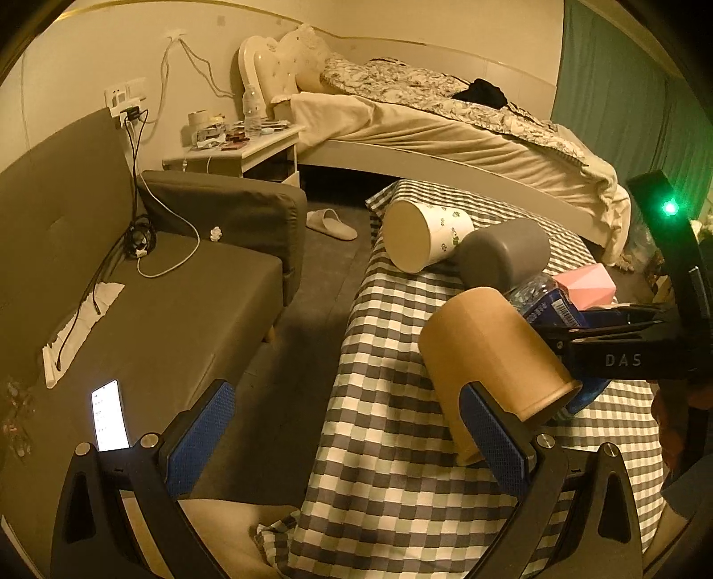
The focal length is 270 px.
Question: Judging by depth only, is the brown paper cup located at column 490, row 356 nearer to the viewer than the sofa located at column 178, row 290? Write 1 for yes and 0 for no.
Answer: 1

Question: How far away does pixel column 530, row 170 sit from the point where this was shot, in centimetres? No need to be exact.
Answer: Close to 91 centimetres.

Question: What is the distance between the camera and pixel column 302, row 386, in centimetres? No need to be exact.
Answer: 69 centimetres or so.

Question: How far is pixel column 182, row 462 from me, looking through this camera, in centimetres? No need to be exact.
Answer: That's 6 centimetres.

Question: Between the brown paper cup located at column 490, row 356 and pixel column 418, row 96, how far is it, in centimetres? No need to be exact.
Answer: Estimated: 138 centimetres.

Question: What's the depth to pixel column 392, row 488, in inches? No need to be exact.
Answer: That's 5 inches.

